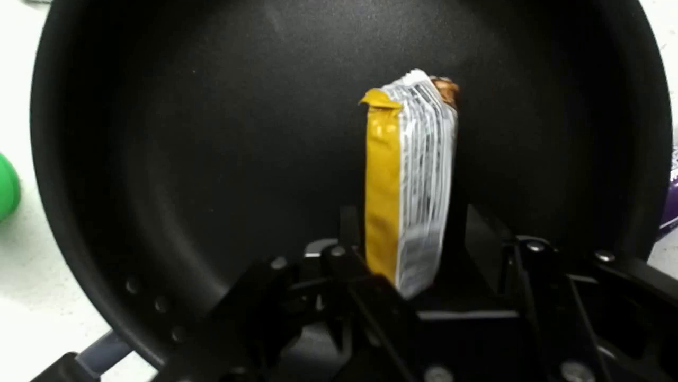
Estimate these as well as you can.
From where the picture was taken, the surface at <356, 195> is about 23 cm away.
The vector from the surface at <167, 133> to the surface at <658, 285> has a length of 23 cm.
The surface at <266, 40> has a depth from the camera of 21 cm.
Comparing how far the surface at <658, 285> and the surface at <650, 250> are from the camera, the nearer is the surface at <658, 285>.
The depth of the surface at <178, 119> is 23 cm.
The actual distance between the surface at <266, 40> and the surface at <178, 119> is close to 7 cm.
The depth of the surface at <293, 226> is 24 cm.
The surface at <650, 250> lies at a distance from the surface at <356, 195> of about 14 cm.
